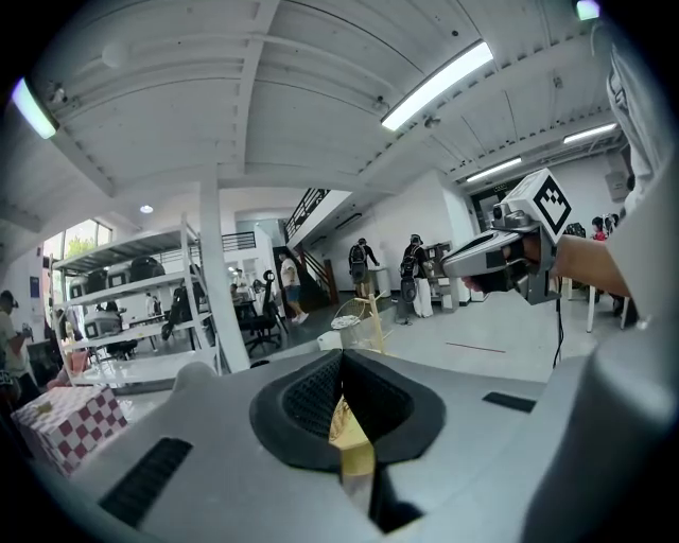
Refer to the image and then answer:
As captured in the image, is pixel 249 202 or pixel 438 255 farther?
pixel 249 202

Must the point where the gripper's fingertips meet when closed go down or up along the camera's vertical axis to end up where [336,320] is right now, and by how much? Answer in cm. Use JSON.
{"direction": "down", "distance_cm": 69.8}

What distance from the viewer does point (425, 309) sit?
264.7 cm

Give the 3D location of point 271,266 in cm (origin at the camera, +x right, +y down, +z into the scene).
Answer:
(-163.0, -6.6, 361.5)

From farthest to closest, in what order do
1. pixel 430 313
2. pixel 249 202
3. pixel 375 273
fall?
pixel 249 202, pixel 375 273, pixel 430 313

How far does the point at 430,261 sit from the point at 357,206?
8.058 ft

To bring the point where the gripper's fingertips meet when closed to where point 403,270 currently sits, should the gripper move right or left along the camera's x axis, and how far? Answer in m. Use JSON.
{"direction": "right", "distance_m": 1.098}

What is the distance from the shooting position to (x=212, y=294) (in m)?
1.502

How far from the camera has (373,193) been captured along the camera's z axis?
366.2cm

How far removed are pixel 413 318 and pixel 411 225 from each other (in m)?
2.021

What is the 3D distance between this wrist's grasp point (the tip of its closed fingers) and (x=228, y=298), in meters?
1.973

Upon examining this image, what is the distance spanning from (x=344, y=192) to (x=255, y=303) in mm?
2778

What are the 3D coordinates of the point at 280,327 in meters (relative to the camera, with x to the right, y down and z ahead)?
(-1.174, 1.144, 2.961)

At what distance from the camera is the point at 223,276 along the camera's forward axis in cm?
158.4

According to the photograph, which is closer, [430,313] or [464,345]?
[464,345]

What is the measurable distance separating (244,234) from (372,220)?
584.2 centimetres

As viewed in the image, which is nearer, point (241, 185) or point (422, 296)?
point (241, 185)

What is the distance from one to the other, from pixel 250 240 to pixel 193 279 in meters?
6.048

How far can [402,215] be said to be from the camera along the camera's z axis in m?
3.488

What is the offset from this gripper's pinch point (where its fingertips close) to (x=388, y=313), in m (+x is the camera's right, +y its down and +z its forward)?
(0.922, 0.785, 2.811)

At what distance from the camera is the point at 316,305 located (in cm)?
429.6

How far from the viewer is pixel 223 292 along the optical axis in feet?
5.136

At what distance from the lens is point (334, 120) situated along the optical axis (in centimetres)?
146.4

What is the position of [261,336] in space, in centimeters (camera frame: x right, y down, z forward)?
(-117.4, 100.9, 215.7)

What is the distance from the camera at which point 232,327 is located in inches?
61.88

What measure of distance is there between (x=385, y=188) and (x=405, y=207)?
657 mm

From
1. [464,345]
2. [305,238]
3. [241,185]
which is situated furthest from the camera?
[305,238]
